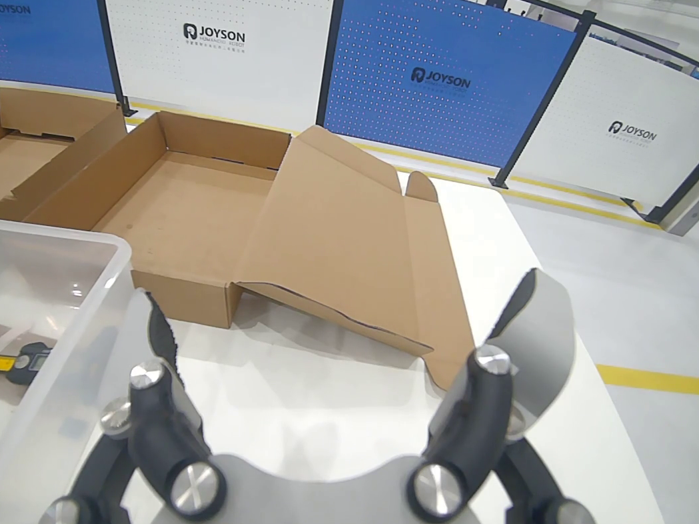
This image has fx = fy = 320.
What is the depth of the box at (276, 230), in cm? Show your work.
True size ≈ 47.8 cm
Opposite edges: (72, 178), (456, 277)
Apparent size = √((456 - 72)² + (277 - 178)²) = 397 px
Depth = focal length · true size / apparent size = 320 · 47.8 / 397 = 38.5 cm
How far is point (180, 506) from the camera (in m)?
0.05
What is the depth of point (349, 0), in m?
1.82
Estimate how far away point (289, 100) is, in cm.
227.9
